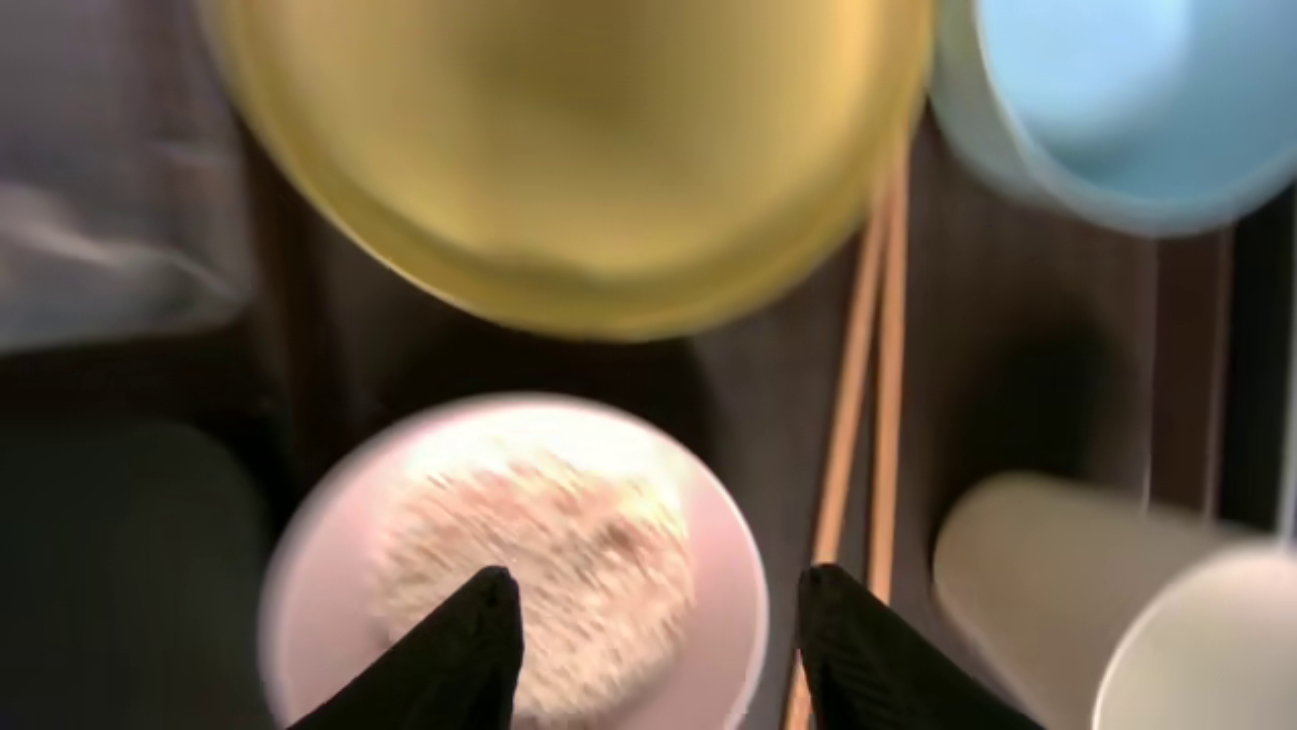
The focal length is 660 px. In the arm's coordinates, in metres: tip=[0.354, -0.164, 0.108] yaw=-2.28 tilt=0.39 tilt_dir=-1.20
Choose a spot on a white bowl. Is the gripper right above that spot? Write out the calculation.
White bowl: at (321, 627)
Going straight down, the gripper lands at: (587, 444)
Offset right in the picture ~ -0.071 m
Offset up in the picture ~ -0.044 m
Picture right, in the arm's axes = (cos(yaw), sin(yaw)) = (cos(-2.28), sin(-2.28)) = (-0.651, -0.759)
Picture up, in the arm's axes = (-sin(yaw), cos(yaw)) = (0.759, -0.651)
Move = offset right * picture right + offset up * picture up = -0.071 * (-0.651, -0.759) + (-0.044) * (0.759, -0.651) = (0.013, 0.083) m
Target = tip + move = (0.354, -0.164) + (0.013, 0.083) = (0.367, -0.081) m
Distance to move = sqrt(0.013**2 + 0.083**2) = 0.084 m
Lined up (within 0.02 m)? 0.084 >= 0.02, so no
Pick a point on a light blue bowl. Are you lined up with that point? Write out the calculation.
Light blue bowl: at (1115, 102)
Going straight down, the gripper lands at: (587, 444)
Offset right in the picture ~ 0.170 m
Offset up in the picture ~ 0.106 m
Picture right, in the arm's axes = (cos(yaw), sin(yaw)) = (cos(-2.28), sin(-2.28)) = (-0.651, -0.759)
Picture up, in the arm's axes = (-sin(yaw), cos(yaw)) = (0.759, -0.651)
Move = offset right * picture right + offset up * picture up = 0.170 * (-0.651, -0.759) + 0.106 * (0.759, -0.651) = (-0.030, -0.198) m
Target = tip + move = (0.354, -0.164) + (-0.030, -0.198) = (0.324, -0.362) m
Distance to move = sqrt((-0.030)**2 + (-0.198)**2) = 0.200 m
Lined up (within 0.02 m)? 0.200 >= 0.02, so no
